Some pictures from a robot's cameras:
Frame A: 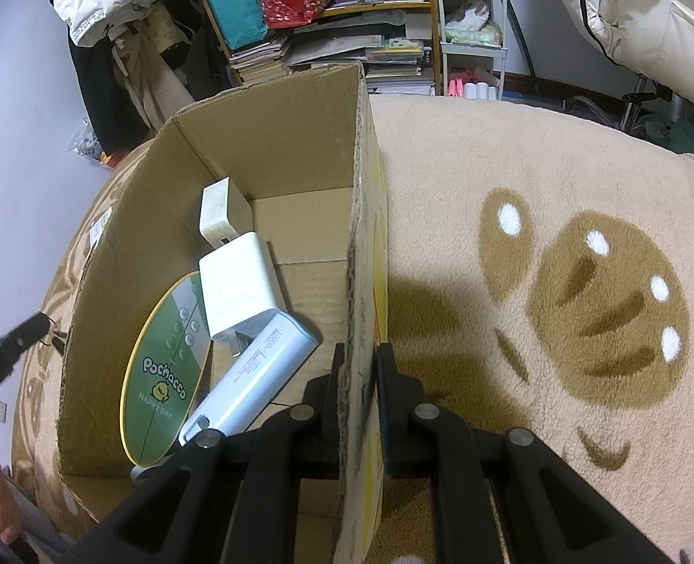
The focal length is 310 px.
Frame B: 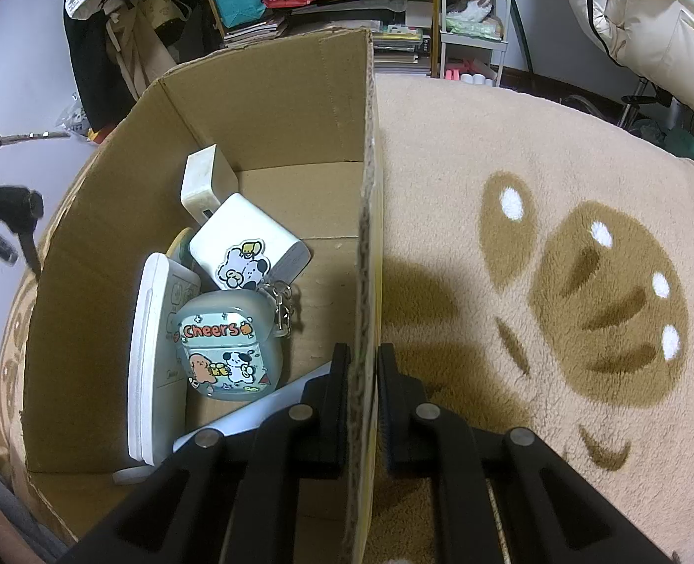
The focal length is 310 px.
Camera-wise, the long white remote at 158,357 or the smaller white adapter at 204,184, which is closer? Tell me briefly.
Should be the long white remote.

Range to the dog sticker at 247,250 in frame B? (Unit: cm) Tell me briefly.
Somewhere near 16.7 cm.

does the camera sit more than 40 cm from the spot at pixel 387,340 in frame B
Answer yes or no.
no

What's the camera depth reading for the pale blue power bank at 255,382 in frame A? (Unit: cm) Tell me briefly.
That's 16.1 cm.

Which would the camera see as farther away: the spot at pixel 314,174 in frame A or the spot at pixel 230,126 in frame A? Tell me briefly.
Looks like the spot at pixel 314,174 in frame A.

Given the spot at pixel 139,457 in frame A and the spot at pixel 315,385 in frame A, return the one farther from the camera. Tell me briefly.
The spot at pixel 139,457 in frame A is the more distant one.

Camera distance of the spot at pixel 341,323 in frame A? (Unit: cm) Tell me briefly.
Close to 19.2 cm.

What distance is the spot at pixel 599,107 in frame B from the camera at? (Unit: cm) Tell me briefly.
It's roughly 79.6 cm from the lens.

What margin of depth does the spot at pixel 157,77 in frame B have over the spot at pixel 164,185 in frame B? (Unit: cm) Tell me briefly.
Looks like 55.4 cm.

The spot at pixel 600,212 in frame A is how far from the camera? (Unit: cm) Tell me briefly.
The camera is 18.6 cm from the spot at pixel 600,212 in frame A.

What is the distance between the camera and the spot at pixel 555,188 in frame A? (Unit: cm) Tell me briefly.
Its depth is about 20.8 cm.

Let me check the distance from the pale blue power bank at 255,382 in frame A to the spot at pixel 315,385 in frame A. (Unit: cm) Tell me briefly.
That's roughly 8.0 cm.

